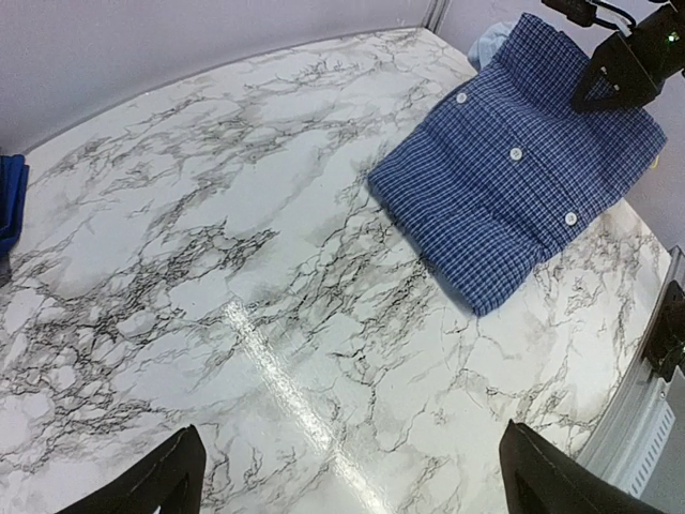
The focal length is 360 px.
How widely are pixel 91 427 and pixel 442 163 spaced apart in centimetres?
43.5

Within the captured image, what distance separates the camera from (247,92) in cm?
46.0

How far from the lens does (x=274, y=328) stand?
0.312 meters

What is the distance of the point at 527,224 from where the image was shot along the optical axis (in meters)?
0.342

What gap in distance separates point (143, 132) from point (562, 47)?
50.1 cm

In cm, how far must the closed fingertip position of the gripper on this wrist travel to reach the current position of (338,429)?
20.4

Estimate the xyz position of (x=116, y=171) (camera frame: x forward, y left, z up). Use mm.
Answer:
(360, 278, 110)

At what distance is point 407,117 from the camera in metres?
0.489

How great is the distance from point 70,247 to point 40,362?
125 millimetres

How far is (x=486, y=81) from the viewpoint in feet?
1.104

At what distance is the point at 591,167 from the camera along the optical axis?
312 millimetres

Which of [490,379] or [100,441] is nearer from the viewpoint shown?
[100,441]

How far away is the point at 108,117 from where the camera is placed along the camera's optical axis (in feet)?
1.313

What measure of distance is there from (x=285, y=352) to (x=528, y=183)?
28.8 centimetres

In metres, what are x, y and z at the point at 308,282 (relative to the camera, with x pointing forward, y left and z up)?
(0.339, 0.038, -0.017)

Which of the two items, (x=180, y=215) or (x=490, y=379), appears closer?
(x=490, y=379)

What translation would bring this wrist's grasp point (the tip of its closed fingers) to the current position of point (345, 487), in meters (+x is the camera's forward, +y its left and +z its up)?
(0.163, 0.004, -0.128)

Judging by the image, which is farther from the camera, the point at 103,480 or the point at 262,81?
the point at 262,81

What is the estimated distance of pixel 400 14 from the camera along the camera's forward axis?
64.7 cm

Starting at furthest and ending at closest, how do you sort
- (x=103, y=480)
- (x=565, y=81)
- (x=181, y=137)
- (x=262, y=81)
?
(x=262, y=81), (x=181, y=137), (x=565, y=81), (x=103, y=480)

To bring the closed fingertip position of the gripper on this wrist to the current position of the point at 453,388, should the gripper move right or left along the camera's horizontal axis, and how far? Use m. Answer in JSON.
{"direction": "right", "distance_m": 0.095}

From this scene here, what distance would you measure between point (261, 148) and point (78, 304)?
27.1 cm

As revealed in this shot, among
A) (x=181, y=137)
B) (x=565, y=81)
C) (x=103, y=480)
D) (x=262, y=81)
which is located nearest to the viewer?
(x=103, y=480)

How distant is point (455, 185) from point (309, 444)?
0.294 metres

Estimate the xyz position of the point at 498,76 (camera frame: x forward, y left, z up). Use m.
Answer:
(0.330, -0.160, 0.201)

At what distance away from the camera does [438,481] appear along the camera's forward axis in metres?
0.268

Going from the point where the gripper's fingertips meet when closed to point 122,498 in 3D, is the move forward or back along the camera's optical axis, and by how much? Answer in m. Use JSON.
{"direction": "back", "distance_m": 0.039}
